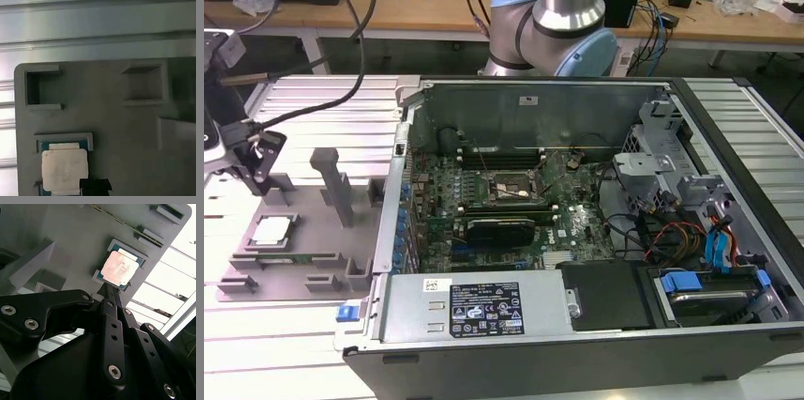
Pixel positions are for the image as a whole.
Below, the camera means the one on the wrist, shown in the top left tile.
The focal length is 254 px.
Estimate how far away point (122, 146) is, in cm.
25.3
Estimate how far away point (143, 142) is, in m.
0.254
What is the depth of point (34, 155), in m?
0.249
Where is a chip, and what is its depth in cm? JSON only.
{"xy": [64, 172], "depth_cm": 23.6}
